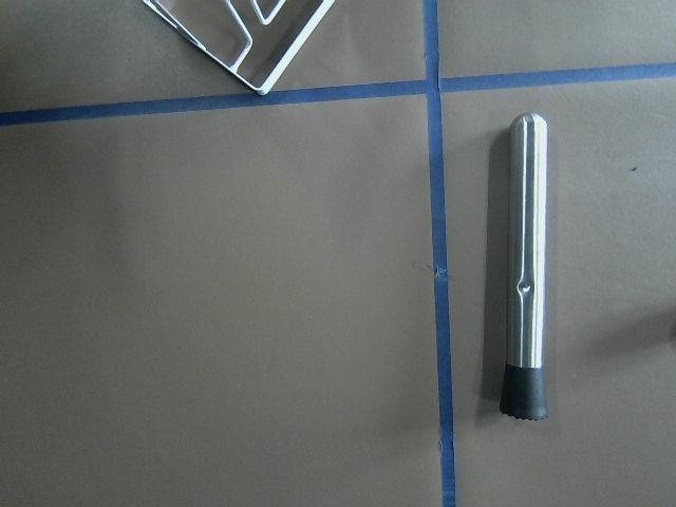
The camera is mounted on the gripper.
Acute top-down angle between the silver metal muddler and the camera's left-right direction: 88 degrees
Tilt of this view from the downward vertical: 5 degrees
